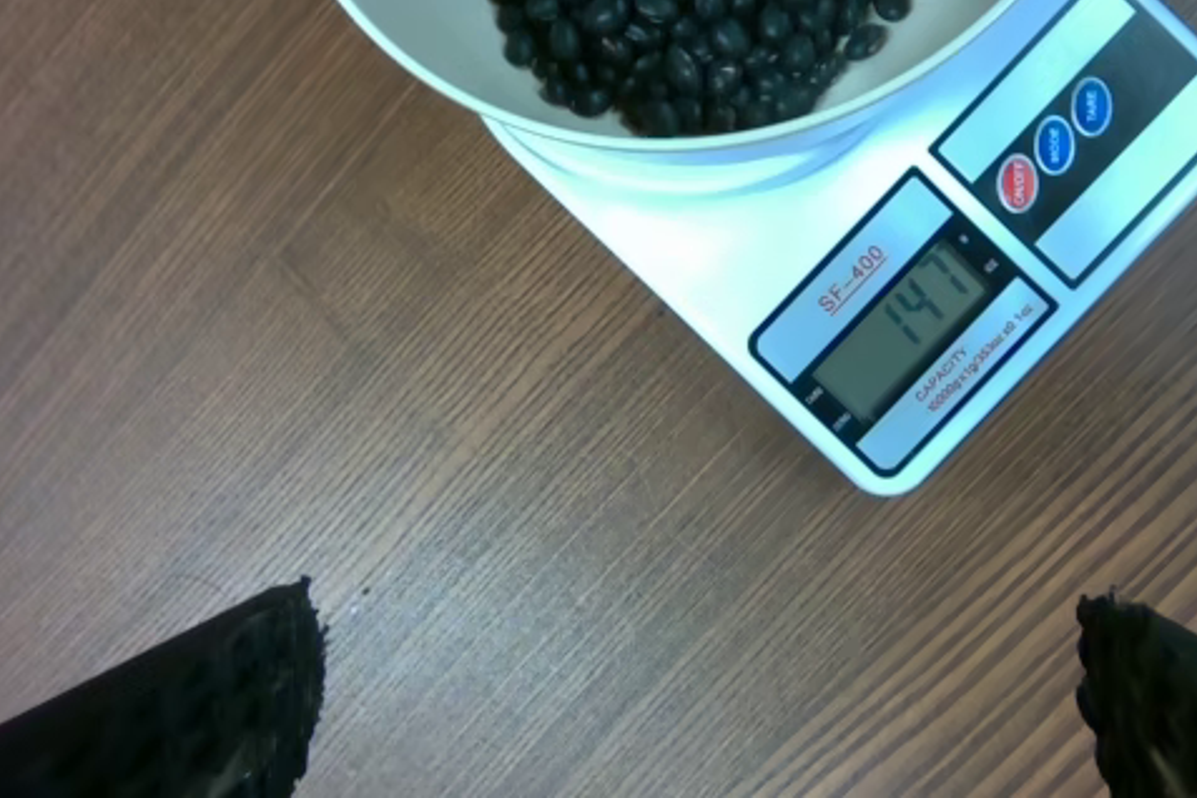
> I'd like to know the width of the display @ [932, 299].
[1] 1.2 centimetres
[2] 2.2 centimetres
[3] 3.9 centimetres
2
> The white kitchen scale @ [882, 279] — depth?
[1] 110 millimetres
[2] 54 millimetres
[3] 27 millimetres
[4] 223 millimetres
4
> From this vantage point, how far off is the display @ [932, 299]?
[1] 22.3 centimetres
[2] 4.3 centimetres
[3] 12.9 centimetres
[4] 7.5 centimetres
1
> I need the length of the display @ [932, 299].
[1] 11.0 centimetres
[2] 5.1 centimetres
2
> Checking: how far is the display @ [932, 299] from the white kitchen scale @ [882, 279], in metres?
0.015 metres
